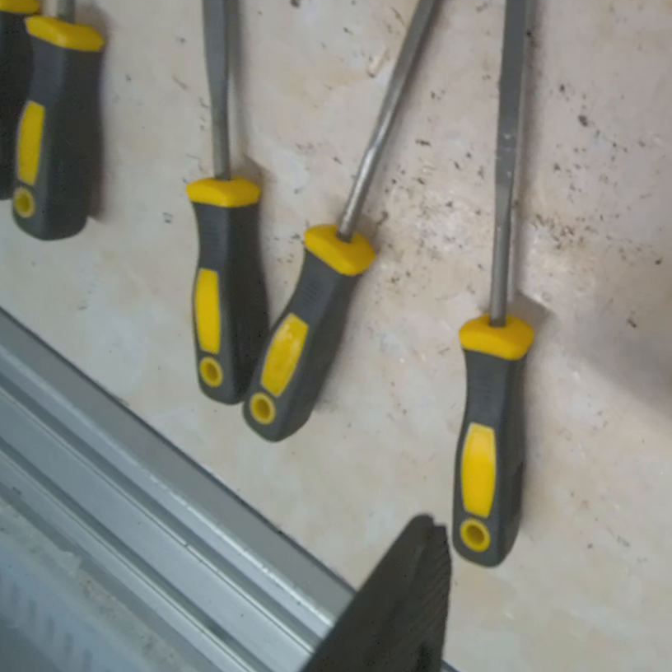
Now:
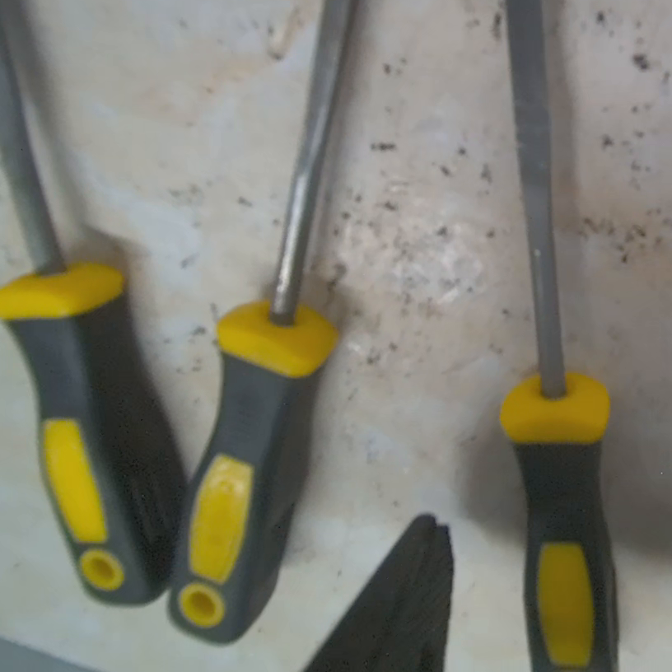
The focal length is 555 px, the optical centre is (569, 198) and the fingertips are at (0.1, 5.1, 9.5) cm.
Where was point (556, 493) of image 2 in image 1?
[486, 391]
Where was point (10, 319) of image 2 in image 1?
[194, 201]
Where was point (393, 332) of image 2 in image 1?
[409, 264]
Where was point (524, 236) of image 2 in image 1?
[494, 217]
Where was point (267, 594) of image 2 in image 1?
[302, 420]
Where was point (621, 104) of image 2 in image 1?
[568, 144]
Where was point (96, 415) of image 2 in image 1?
[228, 272]
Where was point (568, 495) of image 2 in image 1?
[493, 394]
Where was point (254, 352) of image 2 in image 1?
[324, 254]
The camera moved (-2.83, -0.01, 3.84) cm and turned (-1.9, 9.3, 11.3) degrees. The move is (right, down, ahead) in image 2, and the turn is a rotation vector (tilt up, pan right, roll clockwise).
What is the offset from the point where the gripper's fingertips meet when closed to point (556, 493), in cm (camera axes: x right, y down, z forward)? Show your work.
Match in image 1: (486, 391)
Lens distortion: small
Without the rotation = (486, 391) rotated by (1.9, -9.3, -11.3) degrees = (432, 398)
Disparity in x = 432 - 556 = -124 px
Pixels from centre = 432 - 569 = -137 px
Depth = (focal length * move right - pixels from centre * move ahead) / disparity = (555 * (-2.83) - (-137) * 3.84) / (-124) = (-1570.65 - (-526.08)) / (-124) = -1044.57 / (-124) = 8.4 cm
Right of the camera ~ -0.2 cm
Down from the camera ~ 4.2 cm
From the fingertips = (right, down, depth) - fingertips = (-0.2, 4.2, 8.4) - (0.1, 5.1, 9.5) = (-0.3, -0.9, -1.1) cm
Would closing now pinch that exact spot? maybe
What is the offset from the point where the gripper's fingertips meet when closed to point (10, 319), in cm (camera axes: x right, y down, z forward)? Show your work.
Match in image 1: (194, 201)
Lens distortion: small
Without the rotation = (194, 201) rotated by (1.9, -9.3, -11.3) degrees = (54, 275)
Disparity in x = 54 - 10 = 44 px
Pixels from centre = 54 - 569 = -515 px
Depth = (focal length * move right - pixels from centre * move ahead) / disparity = (555 * (-2.83) - (-515) * 3.84) / 44 = (-1570.65 - (-1977.6)) / 44 = 406.95 / 44 = 9.2 cm
Right of the camera = (x - centre x) * depth / focal length = (10 - 569) * 9.2 / 555 = -9.3 cm
Down from the camera = (y - centre y) * depth / focal length = (319 - 198) * 9.2 / 555 = 2.0 cm
From the fingertips = (right, down, depth) - fingertips = (-9.3, 2.0, 9.2) - (0.1, 5.1, 9.5) = (-9.4, -3.1, -0.3) cm
Would closing now pinch that exact spot? no
